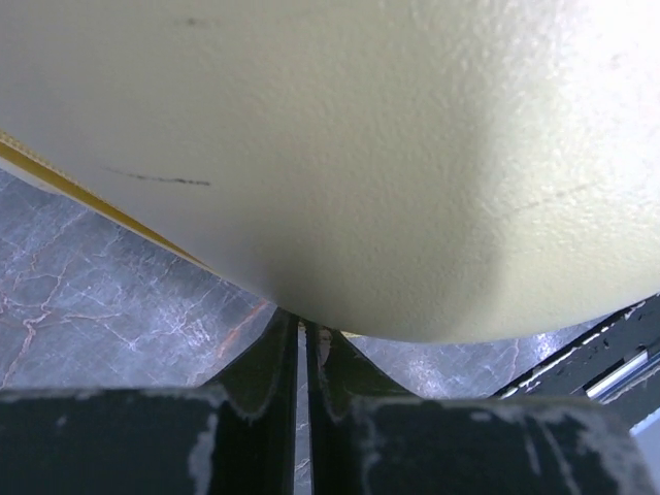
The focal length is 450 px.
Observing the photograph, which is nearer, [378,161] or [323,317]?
[378,161]

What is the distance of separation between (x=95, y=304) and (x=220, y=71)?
0.702ft

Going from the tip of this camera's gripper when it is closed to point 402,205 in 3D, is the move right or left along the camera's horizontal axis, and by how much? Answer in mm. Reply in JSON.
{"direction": "right", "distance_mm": 22}

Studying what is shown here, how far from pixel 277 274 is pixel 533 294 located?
0.167 ft

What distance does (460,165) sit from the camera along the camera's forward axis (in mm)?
69

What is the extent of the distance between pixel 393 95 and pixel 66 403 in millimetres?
54

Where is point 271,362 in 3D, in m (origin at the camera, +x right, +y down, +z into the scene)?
(-0.012, 0.023, 0.090)

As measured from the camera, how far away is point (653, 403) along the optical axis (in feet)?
1.37

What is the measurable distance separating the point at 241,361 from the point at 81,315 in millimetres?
186

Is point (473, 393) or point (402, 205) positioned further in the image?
point (473, 393)

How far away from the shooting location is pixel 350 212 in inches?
3.06

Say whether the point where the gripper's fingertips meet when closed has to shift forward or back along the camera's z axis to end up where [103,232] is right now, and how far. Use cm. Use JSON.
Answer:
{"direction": "forward", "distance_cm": 8.1}

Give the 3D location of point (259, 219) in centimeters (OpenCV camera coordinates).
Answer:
(-1.3, -0.5, 8.2)

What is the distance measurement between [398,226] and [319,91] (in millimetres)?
27

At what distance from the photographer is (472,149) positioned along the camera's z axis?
67mm

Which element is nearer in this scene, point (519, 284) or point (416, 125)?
point (416, 125)

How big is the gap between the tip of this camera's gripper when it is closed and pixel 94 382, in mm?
167

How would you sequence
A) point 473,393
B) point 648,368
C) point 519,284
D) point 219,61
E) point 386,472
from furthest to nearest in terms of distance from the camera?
1. point 648,368
2. point 473,393
3. point 519,284
4. point 219,61
5. point 386,472

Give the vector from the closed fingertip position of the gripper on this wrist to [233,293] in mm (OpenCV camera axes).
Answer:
(-48, 8, 113)

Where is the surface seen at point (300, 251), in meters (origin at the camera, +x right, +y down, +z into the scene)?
(-0.006, 0.001, 0.086)

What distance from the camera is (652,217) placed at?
0.08 metres

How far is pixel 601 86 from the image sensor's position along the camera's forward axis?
6.2 centimetres

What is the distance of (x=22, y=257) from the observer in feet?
0.72

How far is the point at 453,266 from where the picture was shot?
3.28 inches

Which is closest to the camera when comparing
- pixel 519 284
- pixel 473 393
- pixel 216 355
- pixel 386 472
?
pixel 386 472

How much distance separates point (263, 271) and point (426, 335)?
0.04 metres

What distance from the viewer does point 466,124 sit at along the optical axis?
0.07 m
